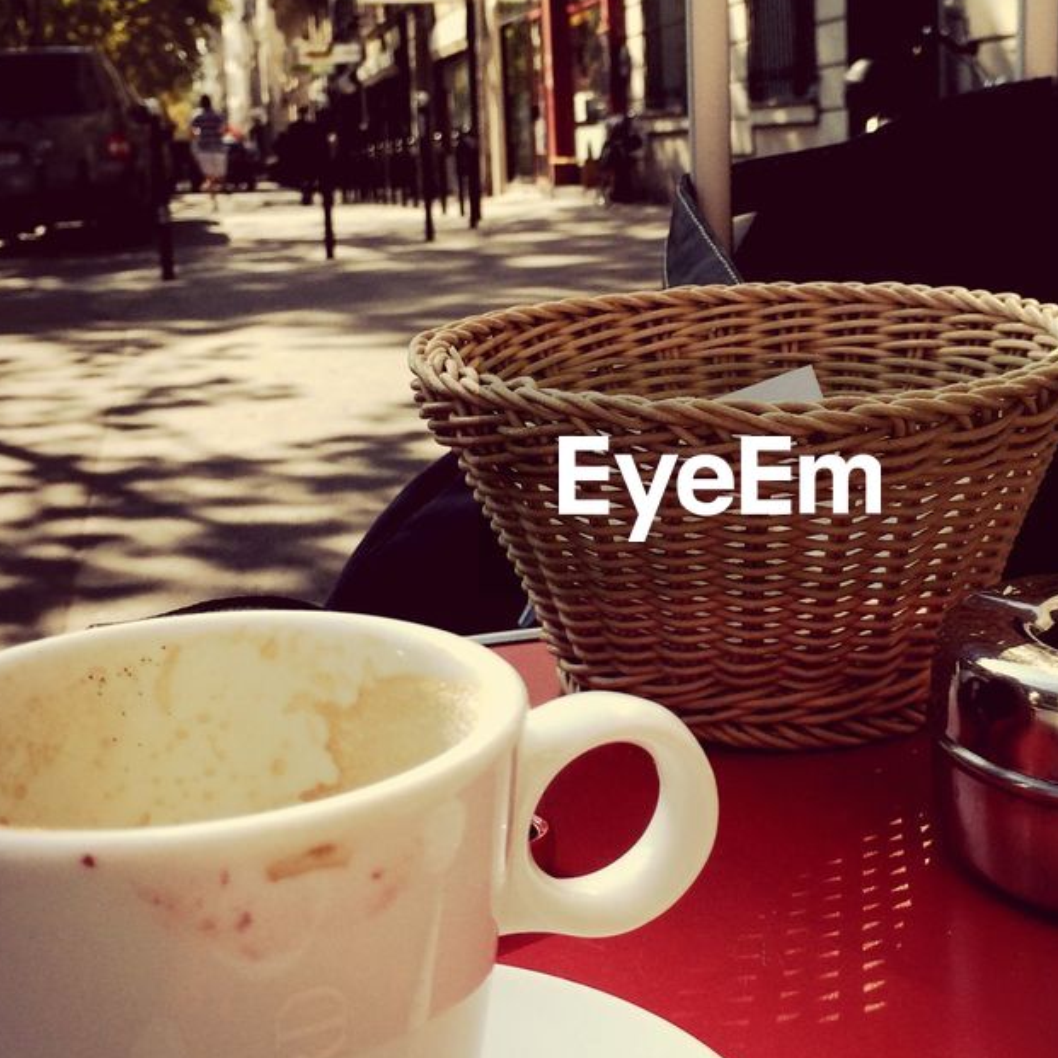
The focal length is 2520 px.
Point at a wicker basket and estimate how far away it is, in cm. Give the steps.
Position in the image: (740, 571)
Endpoints: (472, 488), (1041, 474)
Apparent span = sqrt((1041 - 472)**2 + (488 - 474)**2) = 569 px
Actual span ~ 14.1 cm
Distance = focal length * actual span / apparent span = 2520 * 14.1 / 569 = 62.4 cm
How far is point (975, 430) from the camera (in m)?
0.594
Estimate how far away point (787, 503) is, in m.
0.588
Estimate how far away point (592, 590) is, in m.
0.620
